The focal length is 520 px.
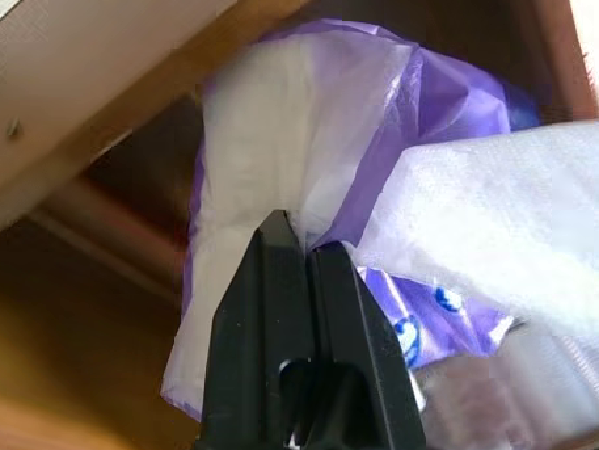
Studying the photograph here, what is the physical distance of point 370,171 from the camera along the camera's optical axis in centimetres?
10.5

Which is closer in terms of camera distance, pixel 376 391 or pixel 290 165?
pixel 376 391

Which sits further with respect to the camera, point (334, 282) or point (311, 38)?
point (311, 38)

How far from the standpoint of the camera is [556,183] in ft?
0.361

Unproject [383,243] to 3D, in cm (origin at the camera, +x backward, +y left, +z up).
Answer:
(-11.0, -1.7, -0.4)

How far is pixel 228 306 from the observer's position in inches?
3.09

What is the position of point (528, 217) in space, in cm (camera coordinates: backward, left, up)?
(-11.2, -4.8, 0.2)

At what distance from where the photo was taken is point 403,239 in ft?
0.362

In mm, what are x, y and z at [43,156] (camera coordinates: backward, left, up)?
(-124, 64, 17)

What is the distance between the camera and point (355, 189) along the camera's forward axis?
0.104m

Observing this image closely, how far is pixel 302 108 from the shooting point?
114mm

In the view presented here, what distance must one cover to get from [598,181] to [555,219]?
0.44 inches

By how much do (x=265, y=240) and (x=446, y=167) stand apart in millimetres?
43

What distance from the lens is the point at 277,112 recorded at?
4.69 inches

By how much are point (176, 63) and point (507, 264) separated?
0.283 feet

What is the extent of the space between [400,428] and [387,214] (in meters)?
0.048

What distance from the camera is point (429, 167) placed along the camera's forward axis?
10.9cm

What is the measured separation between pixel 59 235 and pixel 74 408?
0.107 m

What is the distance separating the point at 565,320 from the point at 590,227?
0.066 ft

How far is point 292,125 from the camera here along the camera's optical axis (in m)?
0.115

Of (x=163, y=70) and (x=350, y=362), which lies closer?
(x=350, y=362)
